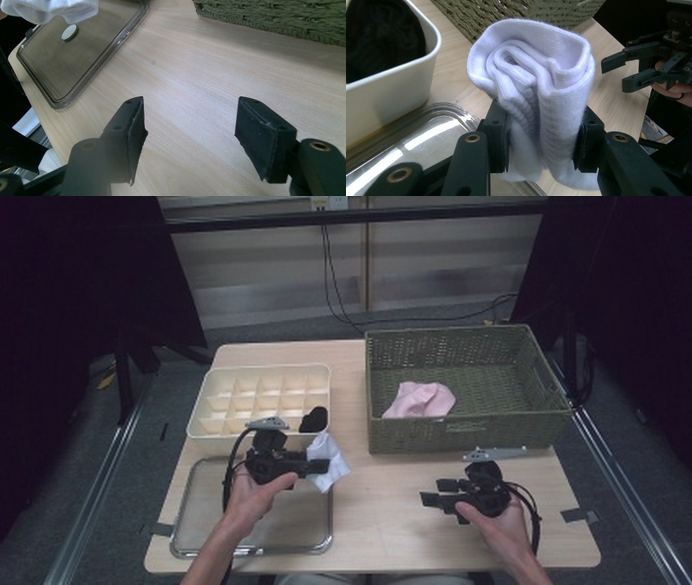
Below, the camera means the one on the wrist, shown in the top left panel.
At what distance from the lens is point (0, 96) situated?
1168 millimetres

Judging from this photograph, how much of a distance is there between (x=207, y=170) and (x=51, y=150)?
1.011 ft

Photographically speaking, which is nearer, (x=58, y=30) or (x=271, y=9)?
(x=271, y=9)

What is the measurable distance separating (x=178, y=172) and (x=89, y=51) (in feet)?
0.756

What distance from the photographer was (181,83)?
187mm

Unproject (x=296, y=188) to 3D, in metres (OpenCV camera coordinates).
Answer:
(0.044, 0.032, 0.066)

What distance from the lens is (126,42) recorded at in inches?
10.17

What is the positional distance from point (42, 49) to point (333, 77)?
1.459ft

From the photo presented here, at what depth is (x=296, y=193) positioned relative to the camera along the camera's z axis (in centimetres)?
6.5

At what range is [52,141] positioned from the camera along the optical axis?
22.8 centimetres

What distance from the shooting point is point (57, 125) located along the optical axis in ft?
0.785

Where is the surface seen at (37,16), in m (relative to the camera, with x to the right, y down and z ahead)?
(-0.131, -0.078, 0.181)

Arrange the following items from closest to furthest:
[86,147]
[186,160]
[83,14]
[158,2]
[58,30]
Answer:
[86,147], [186,160], [83,14], [158,2], [58,30]

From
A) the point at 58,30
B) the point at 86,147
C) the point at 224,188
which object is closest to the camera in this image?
the point at 86,147

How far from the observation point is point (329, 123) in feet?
0.397

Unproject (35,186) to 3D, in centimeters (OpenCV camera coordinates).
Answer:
(-4.4, 2.8, 6.0)

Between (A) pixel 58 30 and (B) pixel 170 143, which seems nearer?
(B) pixel 170 143

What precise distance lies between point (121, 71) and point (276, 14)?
0.175 meters

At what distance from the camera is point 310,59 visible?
0.144 m

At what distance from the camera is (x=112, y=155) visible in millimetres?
70

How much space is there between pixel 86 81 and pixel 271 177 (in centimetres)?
24.2

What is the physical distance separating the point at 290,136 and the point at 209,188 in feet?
0.278

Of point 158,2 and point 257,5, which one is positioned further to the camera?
point 158,2
